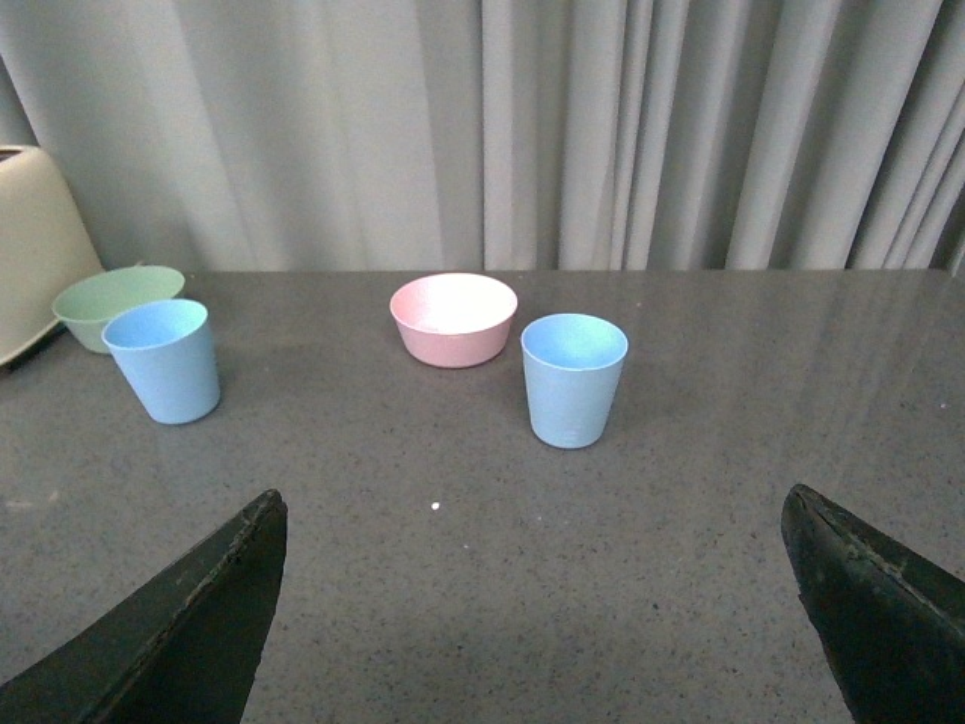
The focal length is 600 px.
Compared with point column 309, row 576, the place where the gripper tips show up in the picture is higher.
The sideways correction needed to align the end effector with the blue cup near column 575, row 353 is 0.064 metres to the right.
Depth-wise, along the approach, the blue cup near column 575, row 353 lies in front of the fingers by 0.346 metres.
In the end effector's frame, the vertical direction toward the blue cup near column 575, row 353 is down.
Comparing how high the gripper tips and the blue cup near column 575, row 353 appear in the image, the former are lower.
